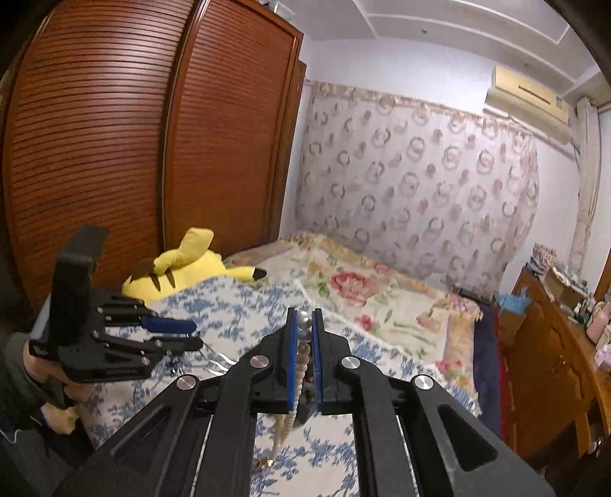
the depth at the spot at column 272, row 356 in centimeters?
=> 8.6
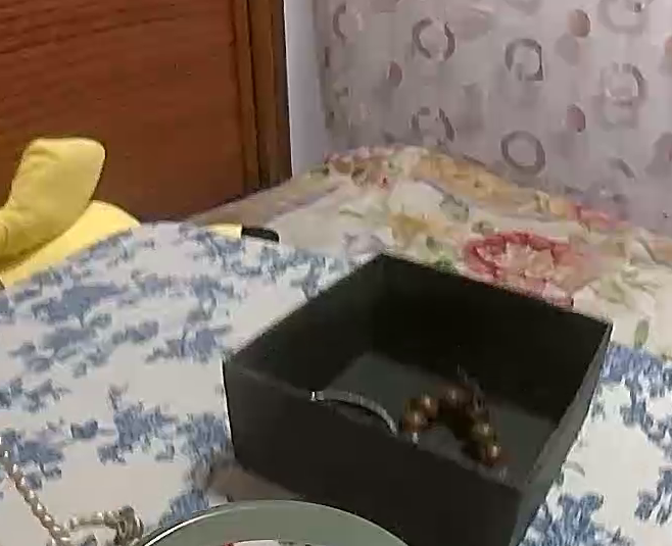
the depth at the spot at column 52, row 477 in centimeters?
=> 26.1
